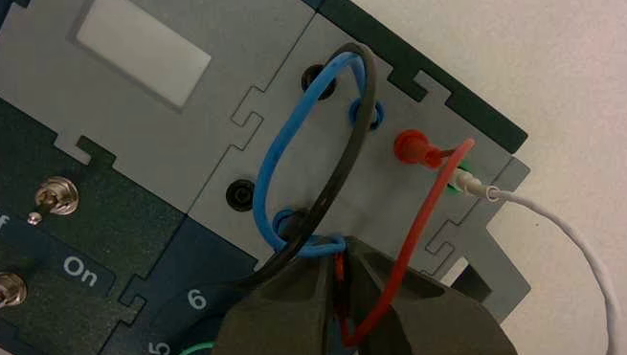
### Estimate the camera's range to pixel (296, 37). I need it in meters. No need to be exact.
About 0.16 m from the camera.

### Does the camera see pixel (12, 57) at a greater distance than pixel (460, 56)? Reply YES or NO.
NO

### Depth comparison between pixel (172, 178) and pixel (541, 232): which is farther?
Pixel (541, 232) is further away.

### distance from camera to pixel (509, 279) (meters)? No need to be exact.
Somewhere near 0.18 m.

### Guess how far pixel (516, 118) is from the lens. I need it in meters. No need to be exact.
It's about 0.25 m away.

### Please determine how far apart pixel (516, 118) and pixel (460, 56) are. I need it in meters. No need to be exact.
I get 0.05 m.

